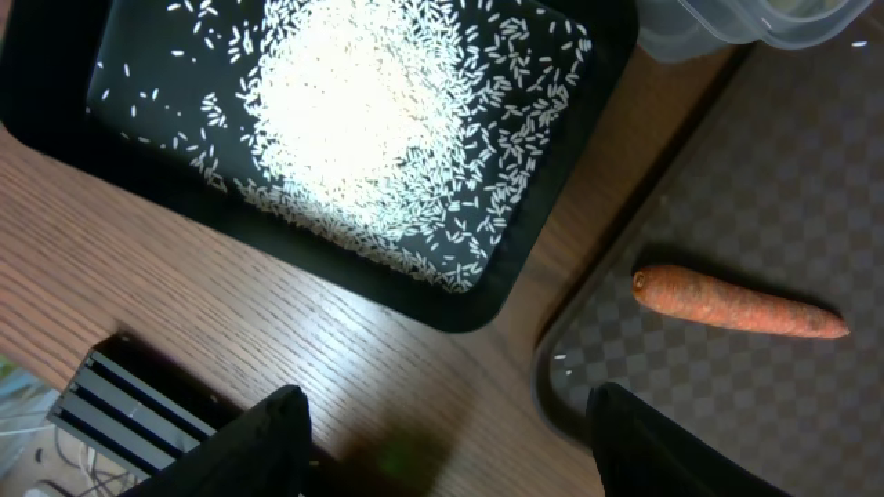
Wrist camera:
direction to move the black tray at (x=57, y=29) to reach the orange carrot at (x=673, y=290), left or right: right
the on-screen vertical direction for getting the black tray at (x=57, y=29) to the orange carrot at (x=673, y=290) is down
